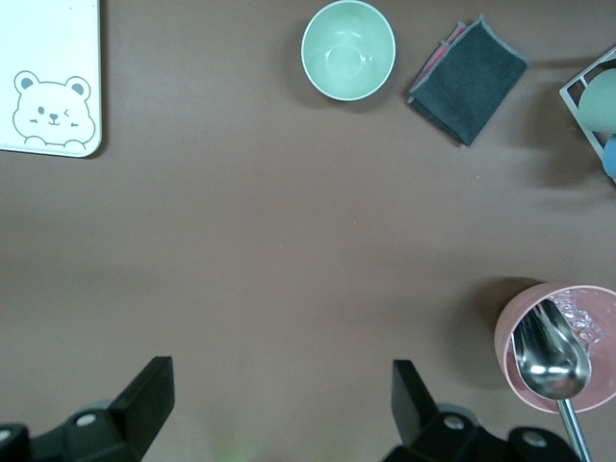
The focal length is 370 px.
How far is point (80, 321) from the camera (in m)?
0.589
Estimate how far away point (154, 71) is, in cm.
51.8
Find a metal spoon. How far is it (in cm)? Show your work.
Location: (552, 361)
Opposite edges: (540, 396), (590, 366)
Apparent span = √((590 − 540)² + (396 − 366)²) = 58 px
True span ≈ 7.9 cm
Depth = focal length × true span ÷ apparent span = 370 × 7.9 ÷ 58 = 50.4 cm
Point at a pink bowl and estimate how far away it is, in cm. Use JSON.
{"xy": [593, 298], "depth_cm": 53.7}
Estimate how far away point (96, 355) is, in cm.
60.1
